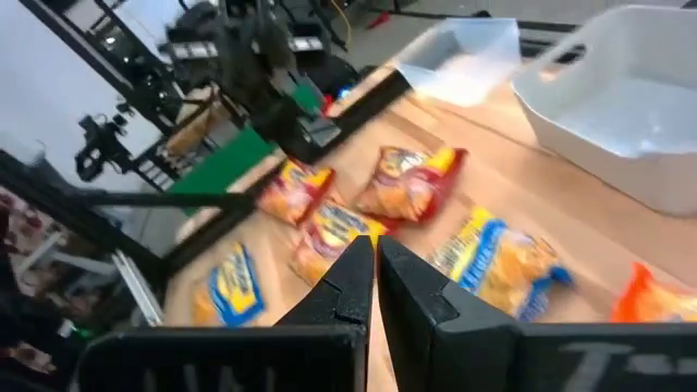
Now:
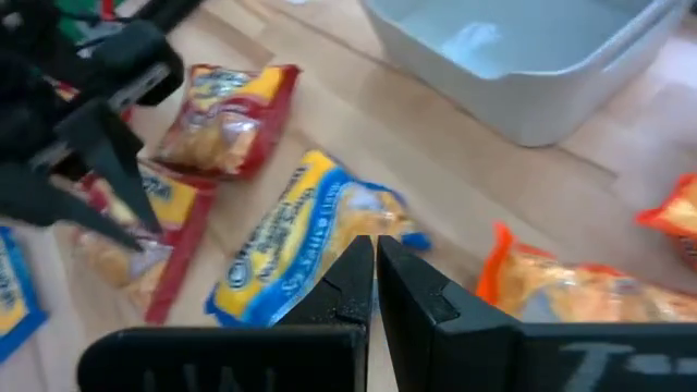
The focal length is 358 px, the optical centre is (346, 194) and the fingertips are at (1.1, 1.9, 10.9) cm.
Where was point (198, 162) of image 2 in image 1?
[387, 212]
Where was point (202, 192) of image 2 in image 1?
[390, 231]
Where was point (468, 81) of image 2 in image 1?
[611, 160]
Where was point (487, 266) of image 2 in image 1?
[624, 293]
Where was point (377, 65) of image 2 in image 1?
[531, 151]
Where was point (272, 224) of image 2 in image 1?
[446, 252]
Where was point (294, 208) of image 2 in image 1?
[464, 242]
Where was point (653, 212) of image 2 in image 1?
out of view
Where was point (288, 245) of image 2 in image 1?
[458, 267]
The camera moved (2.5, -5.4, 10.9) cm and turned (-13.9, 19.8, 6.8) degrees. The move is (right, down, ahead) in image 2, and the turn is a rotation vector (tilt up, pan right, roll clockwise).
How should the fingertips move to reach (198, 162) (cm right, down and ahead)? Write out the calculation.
Same point in image 1: (387, 212)
Lens distortion: small
With the camera's turn undone = (387, 212) rotated by (13.9, -19.8, -6.8) degrees = (257, 125)
Shift in x = 257 - 198 = 59 px
Pixels from centre = 257 - 346 = -89 px
Depth = (focal length × move right - pixels from centre × move ahead) / shift = (358 × 2.5 - (-89) × 10.9) / 59 = (895 - (-970.1)) / 59 = 1865.1 / 59 = 31.6 cm
Right of the camera = (x - centre x) × depth / focal length = (198 - 346) × 31.6 / 358 = -13.1 cm
Down from the camera = (y - centre y) × depth / focal length = (162 - 194) × 31.6 / 358 = -2.8 cm
From the fingertips = (right, down, depth) - fingertips = (-13.1, -2.8, 31.6) - (1.1, 1.9, 10.9) = (-14.2, -4.7, 20.7) cm
Would closing now pinch that exact spot? no
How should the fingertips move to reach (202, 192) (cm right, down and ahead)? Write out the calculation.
Same point in image 1: (390, 231)
Lens distortion: small
With the camera's turn undone = (390, 231) rotated by (13.9, -19.8, -6.8) degrees = (263, 145)
Shift in x = 263 - 202 = 61 px
Pixels from centre = 263 - 346 = -83 px
Depth = (focal length × move right - pixels from centre × move ahead) / shift = (358 × 2.5 - (-83) × 10.9) / 61 = (895 - (-904.7)) / 61 = 1799.7 / 61 = 29.5 cm
Right of the camera = (x - centre x) × depth / focal length = (202 - 346) × 29.5 / 358 = -11.9 cm
Down from the camera = (y - centre y) × depth / focal length = (192 - 194) × 29.5 / 358 = -0.2 cm
From the fingertips = (right, down, depth) - fingertips = (-11.9, -0.2, 29.5) - (1.1, 1.9, 10.9) = (-13.0, -2.1, 18.6) cm
Would closing now pinch that exact spot? no
